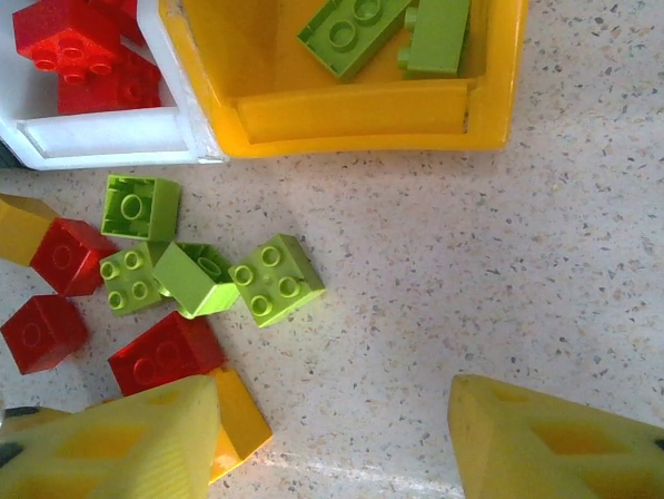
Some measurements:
If a curtain were drawn across the photo starting from the right edge, would the white bin at (102, 131) be hidden before the centre is? no
To approach the green legos from its side facing away from the gripper, should you come in from the left or right, in the camera's view? right
